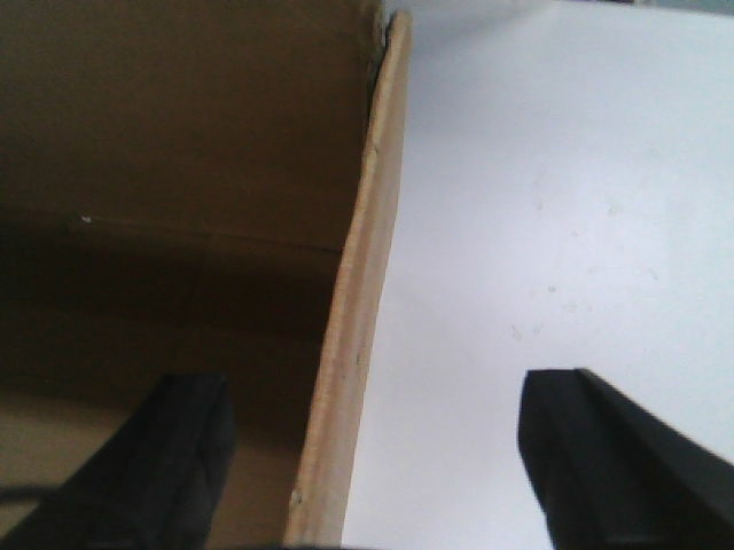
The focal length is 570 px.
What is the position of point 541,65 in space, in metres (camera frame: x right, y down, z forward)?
(0.162, -0.176, 0.528)

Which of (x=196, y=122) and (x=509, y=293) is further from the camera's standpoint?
(x=509, y=293)

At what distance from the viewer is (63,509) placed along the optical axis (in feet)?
0.242

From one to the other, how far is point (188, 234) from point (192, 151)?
4.15 inches

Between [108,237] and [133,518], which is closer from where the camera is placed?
[133,518]

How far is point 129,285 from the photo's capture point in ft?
1.420

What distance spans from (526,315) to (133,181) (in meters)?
0.295

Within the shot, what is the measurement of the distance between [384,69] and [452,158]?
0.301 metres

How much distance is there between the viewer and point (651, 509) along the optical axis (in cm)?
7.7

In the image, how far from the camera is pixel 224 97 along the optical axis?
0.294 m

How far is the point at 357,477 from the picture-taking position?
0.378 m

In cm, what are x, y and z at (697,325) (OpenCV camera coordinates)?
(24.6, 5.2, 42.6)

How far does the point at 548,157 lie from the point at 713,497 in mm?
448

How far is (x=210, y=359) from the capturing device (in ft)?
1.321

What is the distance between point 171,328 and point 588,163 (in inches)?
14.25

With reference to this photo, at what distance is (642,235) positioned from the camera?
1.497 feet

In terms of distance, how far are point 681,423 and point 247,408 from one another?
296 mm

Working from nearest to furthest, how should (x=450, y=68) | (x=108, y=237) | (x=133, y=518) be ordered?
1. (x=133, y=518)
2. (x=108, y=237)
3. (x=450, y=68)

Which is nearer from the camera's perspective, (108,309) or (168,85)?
(168,85)

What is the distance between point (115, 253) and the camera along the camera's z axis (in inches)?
17.52

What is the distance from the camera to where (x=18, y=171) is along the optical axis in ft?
1.264

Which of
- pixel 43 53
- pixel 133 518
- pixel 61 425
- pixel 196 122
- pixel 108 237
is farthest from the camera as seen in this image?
pixel 108 237

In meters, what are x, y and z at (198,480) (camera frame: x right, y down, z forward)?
(-0.027, 0.037, 0.094)
